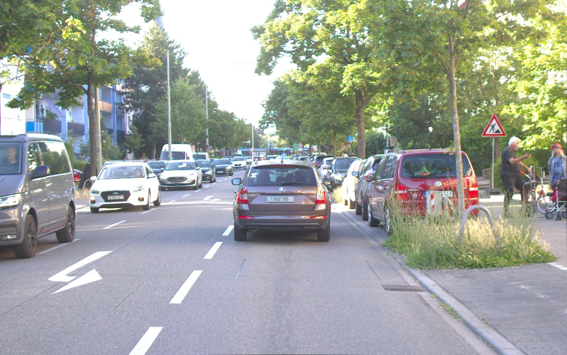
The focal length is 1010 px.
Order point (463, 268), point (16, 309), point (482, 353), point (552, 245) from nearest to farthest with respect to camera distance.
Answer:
point (482, 353) < point (16, 309) < point (463, 268) < point (552, 245)

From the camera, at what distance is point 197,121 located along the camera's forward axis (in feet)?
260

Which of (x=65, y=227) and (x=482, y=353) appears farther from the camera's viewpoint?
(x=65, y=227)

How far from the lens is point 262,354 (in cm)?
793

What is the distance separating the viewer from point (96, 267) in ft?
45.4

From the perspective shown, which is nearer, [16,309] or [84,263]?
[16,309]

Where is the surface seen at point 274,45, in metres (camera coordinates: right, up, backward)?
(-0.25, 4.30, -34.09)

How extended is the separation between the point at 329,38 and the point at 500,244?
19.2m

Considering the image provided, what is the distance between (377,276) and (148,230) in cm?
853

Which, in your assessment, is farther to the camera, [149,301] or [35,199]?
[35,199]

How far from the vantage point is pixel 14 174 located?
1589cm

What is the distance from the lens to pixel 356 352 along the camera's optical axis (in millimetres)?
8181

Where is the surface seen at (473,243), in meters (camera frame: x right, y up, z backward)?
(2.63, -0.94, -13.82)

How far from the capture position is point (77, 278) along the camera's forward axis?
489 inches

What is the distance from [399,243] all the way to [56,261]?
5725mm

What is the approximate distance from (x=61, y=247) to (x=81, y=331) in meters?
8.99

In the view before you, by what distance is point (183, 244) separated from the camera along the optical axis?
17563 mm

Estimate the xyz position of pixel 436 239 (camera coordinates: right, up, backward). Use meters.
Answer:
(2.14, -0.90, -14.03)

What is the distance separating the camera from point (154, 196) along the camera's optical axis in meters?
30.5

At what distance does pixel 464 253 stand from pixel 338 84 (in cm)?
2042

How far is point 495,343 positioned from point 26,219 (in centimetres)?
895

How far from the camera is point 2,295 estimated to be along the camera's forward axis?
11.1 m

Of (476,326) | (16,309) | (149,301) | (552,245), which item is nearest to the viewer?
(476,326)
